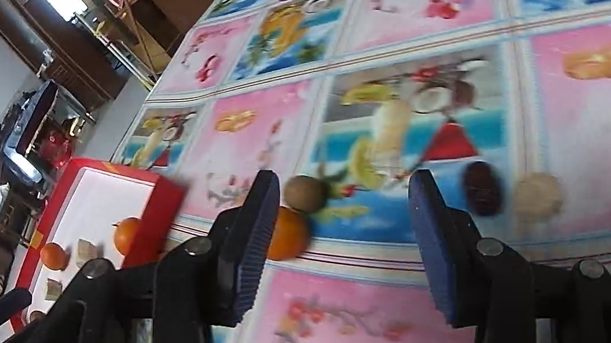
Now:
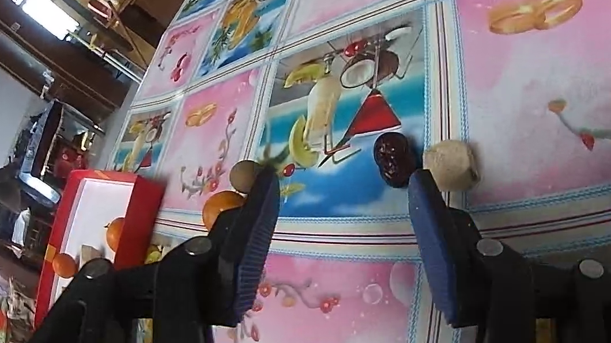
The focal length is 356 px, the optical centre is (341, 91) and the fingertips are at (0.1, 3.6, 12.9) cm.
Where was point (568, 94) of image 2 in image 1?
out of view
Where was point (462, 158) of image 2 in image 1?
[549, 191]
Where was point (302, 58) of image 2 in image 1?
[364, 77]
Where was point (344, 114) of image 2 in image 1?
[415, 139]
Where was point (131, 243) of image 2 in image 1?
[142, 247]
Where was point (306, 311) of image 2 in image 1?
[367, 339]
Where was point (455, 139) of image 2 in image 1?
[538, 173]
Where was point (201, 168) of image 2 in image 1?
[235, 177]
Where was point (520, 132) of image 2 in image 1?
[596, 170]
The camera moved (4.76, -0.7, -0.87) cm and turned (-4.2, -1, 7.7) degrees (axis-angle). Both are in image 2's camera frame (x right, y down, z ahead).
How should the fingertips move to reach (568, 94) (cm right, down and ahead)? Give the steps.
Same point in image 1: out of view, so can't triangulate
Estimated depth ~ 13.5 cm
Right of the camera ~ 10.1 cm
Down from the camera ~ 0.1 cm
From the fingertips = (right, down, depth) - fingertips = (10.1, 0.1, 13.5) - (0.1, 3.6, 12.9) = (10.0, -3.5, 0.6) cm
Would the fingertips close on that exact spot? no
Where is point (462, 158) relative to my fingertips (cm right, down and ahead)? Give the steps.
Same point in image 1: (549, 191)
Lens distortion: too large to triangulate
Estimated depth ~ 13.9 cm
Right of the camera ~ 5.0 cm
Down from the camera ~ 2.8 cm
From the fingertips = (right, down, depth) - fingertips = (5.0, 2.8, 13.9) - (0.1, 3.6, 12.9) = (4.9, -0.8, 1.0) cm
Would the fingertips close on that exact spot? maybe
